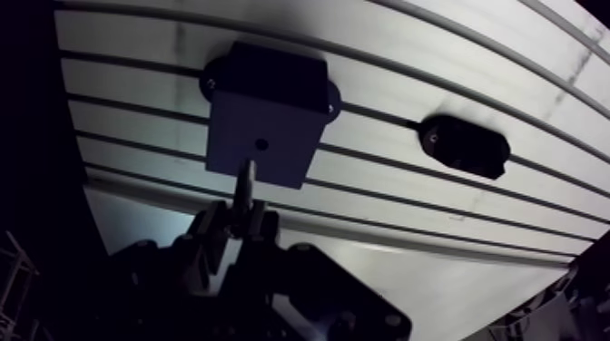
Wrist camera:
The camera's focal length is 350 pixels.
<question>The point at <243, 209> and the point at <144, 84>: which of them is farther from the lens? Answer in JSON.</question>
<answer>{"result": "point at <144, 84>"}</answer>
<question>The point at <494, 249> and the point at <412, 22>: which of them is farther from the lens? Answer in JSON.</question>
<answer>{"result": "point at <494, 249>"}</answer>
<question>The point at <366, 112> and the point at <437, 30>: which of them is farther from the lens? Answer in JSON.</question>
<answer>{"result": "point at <366, 112>"}</answer>
